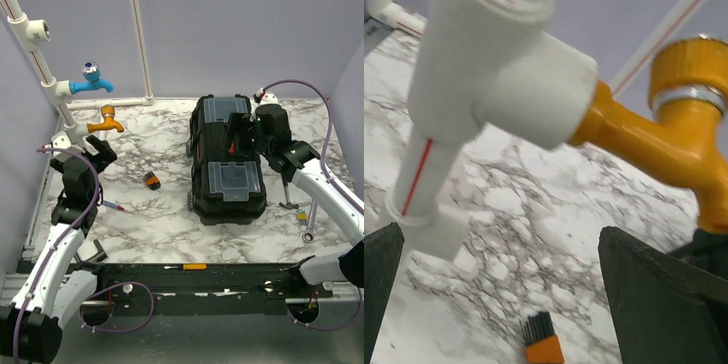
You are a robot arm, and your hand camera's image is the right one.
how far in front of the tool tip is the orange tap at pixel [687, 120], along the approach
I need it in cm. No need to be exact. Still 3 cm.
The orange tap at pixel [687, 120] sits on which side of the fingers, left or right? Right.
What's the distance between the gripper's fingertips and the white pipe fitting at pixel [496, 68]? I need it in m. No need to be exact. 0.07 m away.
